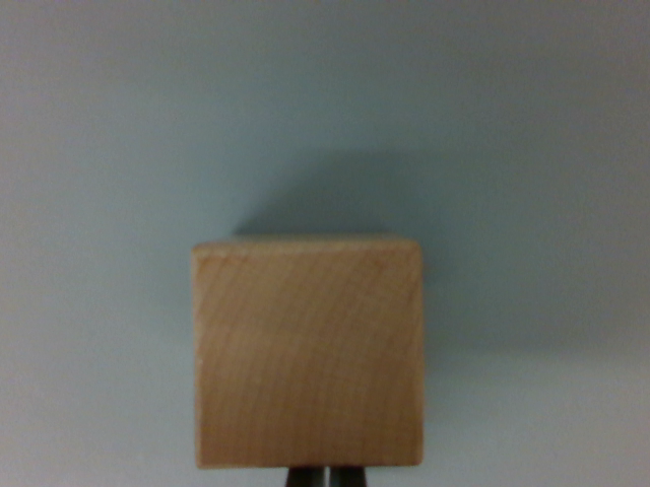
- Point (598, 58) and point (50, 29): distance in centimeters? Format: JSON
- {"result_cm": 13.2}
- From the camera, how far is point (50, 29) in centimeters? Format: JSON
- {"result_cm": 15.0}
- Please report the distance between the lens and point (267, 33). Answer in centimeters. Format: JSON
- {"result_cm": 15.1}
